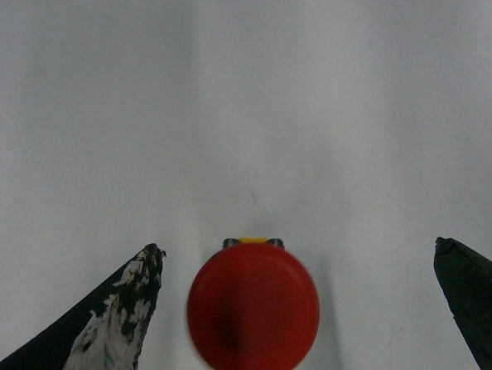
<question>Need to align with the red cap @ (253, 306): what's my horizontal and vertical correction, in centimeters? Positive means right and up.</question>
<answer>-1.4, -1.2</answer>
